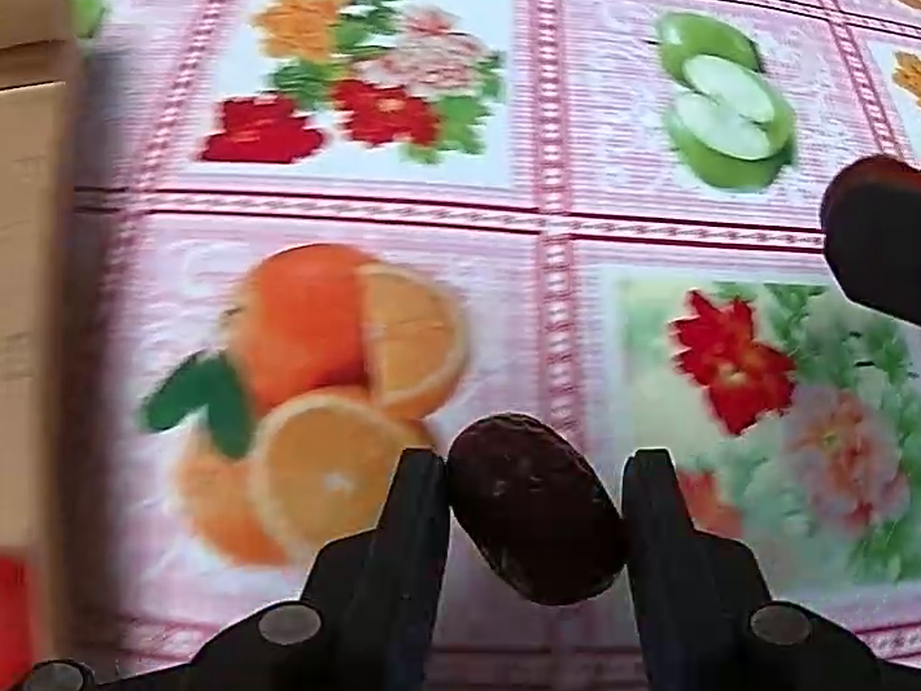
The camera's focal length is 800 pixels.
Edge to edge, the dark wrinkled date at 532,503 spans 0.02 metres.
